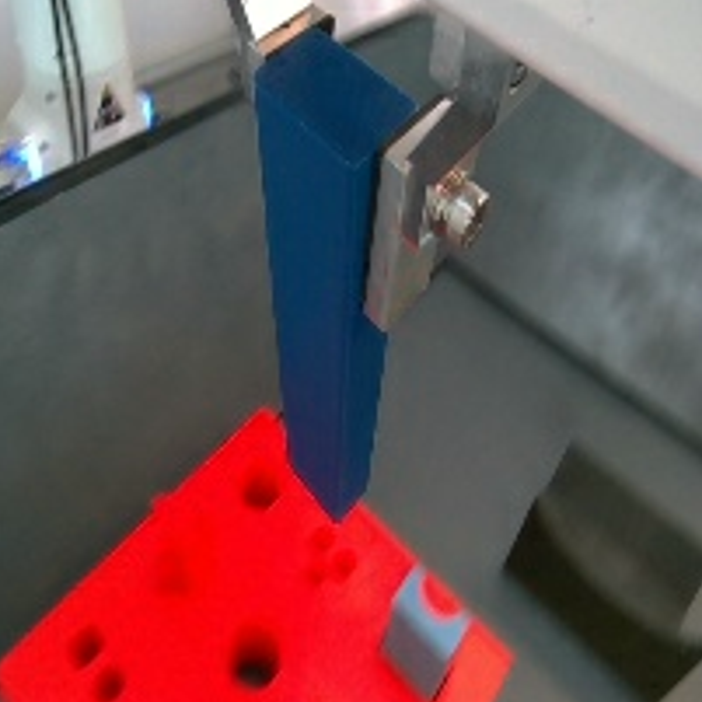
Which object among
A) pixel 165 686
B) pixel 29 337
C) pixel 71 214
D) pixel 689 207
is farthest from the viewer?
pixel 689 207

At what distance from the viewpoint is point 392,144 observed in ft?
0.367

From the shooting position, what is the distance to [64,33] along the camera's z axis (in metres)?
0.497

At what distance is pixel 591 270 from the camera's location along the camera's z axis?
1.984ft

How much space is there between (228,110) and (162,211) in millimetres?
100

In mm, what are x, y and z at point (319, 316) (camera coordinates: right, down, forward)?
(-9, -7, 152)

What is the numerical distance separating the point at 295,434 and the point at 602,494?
35.9cm

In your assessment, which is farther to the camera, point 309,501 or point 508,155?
point 508,155

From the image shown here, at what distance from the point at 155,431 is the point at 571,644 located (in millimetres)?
344

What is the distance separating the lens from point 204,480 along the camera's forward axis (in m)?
0.403

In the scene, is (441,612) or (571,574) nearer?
(441,612)

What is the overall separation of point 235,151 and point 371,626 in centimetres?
32.2

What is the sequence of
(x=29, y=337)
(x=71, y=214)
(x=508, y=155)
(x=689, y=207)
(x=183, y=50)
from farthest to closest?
(x=183, y=50)
(x=508, y=155)
(x=689, y=207)
(x=71, y=214)
(x=29, y=337)

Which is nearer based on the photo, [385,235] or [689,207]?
[385,235]

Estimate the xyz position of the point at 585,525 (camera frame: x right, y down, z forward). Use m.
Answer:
(0.198, 0.112, 0.482)

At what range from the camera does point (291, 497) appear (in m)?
0.405

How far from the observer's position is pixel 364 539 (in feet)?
1.296

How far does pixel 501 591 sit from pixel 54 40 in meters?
0.548

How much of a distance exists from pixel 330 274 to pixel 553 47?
7.4cm

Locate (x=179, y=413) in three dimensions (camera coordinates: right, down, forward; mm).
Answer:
(-141, 39, 441)

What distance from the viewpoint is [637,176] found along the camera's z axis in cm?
60.0

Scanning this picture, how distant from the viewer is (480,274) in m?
0.650

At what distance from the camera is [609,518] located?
47.5 centimetres
